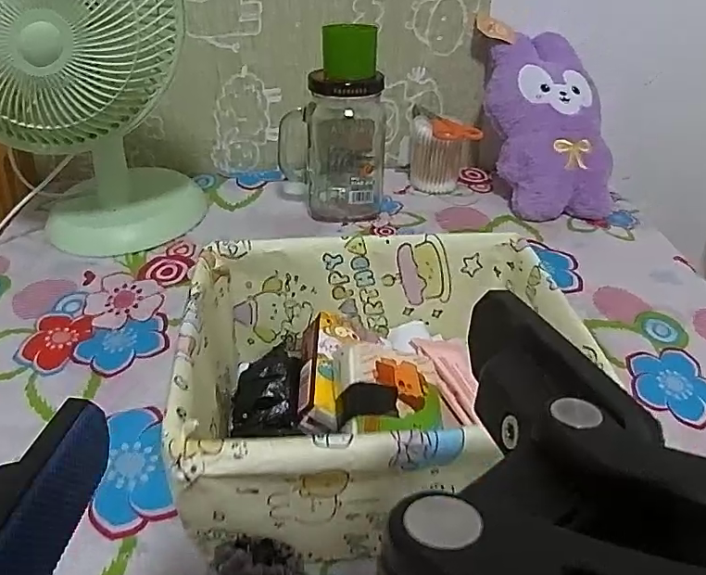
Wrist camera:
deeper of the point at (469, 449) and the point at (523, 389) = point at (469, 449)
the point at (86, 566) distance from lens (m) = 0.247
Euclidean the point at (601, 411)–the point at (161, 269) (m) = 0.459
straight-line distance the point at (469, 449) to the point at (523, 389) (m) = 0.137
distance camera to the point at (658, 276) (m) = 0.486
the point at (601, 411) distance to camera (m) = 0.071
